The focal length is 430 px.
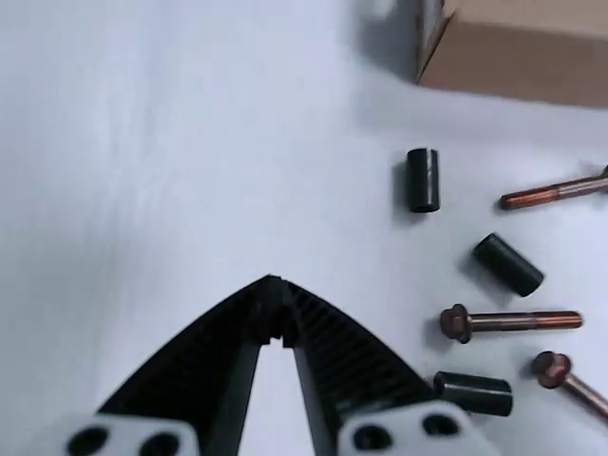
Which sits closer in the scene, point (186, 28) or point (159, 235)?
point (159, 235)

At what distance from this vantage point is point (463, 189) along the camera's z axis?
0.834ft

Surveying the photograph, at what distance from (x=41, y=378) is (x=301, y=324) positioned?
18.3 cm

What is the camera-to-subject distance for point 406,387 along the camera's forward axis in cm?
8.7

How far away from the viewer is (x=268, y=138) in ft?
0.859

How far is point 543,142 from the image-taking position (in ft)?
0.867

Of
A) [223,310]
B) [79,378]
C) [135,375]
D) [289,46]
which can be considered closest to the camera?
[135,375]

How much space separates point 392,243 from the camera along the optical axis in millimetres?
244

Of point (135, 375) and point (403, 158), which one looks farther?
point (403, 158)

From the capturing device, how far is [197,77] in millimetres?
273

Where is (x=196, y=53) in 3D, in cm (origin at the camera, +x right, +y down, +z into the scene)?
(-7.0, -11.2, 27.8)

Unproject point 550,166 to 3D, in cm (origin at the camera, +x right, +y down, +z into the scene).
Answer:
(14.8, -3.6, 26.0)

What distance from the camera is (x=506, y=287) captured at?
238 millimetres

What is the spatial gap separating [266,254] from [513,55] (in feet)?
0.562

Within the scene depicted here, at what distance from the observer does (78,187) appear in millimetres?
250

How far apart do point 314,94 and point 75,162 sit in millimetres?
150

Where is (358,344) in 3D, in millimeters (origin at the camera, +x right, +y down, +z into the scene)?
(13, 28, 102)

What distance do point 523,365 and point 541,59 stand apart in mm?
163

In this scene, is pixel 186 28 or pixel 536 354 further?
pixel 186 28

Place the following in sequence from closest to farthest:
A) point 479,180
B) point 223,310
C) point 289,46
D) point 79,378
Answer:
point 223,310, point 79,378, point 479,180, point 289,46

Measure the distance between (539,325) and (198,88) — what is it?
9.39 inches

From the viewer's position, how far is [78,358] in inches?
8.84

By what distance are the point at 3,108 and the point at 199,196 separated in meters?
0.136
